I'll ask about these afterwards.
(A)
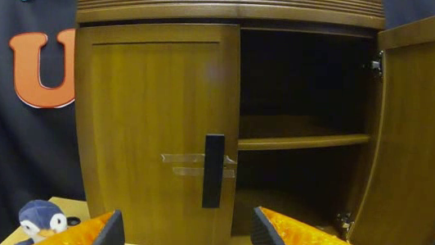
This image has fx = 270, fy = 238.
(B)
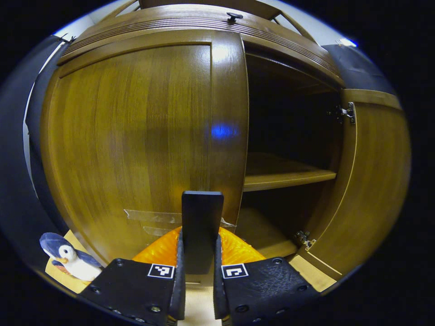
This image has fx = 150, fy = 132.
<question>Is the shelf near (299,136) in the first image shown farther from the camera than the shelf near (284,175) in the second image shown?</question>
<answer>yes</answer>
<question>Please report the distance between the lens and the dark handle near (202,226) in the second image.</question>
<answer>about 0.104 m</answer>
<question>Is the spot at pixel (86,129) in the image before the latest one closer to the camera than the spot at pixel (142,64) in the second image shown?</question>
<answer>no</answer>
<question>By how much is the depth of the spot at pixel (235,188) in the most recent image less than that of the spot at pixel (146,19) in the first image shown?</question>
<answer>0.213 m</answer>
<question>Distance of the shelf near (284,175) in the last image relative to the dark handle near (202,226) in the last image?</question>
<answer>about 0.184 m</answer>
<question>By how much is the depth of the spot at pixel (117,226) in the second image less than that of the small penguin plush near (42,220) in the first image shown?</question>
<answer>0.243 m</answer>
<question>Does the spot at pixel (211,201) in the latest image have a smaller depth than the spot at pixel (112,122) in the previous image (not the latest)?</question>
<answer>yes</answer>
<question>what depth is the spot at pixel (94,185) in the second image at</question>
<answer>about 0.116 m</answer>
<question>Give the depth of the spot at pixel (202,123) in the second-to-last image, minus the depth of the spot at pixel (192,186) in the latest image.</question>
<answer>0.280 m</answer>
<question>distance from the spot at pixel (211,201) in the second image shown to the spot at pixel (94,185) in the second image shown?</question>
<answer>about 0.134 m</answer>
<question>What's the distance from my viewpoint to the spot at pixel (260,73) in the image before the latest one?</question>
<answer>about 0.752 m</answer>
